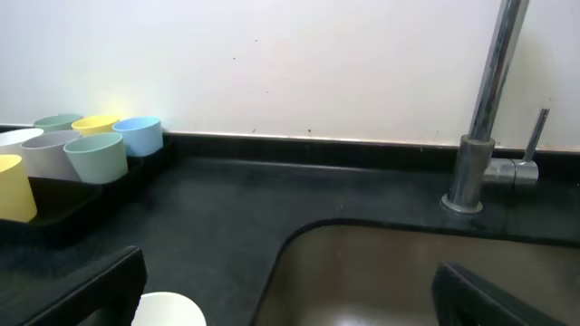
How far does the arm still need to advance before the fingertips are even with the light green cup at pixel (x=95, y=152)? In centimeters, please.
approximately 28.9 cm
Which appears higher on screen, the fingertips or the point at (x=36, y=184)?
the point at (x=36, y=184)
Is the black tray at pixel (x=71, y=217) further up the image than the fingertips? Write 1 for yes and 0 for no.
1
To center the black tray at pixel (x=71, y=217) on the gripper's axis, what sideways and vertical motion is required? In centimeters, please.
left: 26.2 cm; down: 14.3 cm
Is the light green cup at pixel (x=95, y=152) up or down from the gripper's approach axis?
down
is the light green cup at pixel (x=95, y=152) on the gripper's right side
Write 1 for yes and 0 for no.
0
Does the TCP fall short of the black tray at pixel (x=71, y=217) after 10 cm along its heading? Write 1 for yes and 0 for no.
1
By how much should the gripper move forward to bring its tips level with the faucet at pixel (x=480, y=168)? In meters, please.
approximately 0.244 m
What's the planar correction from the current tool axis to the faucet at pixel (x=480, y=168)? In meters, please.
right: 0.226 m; down: 0.094 m
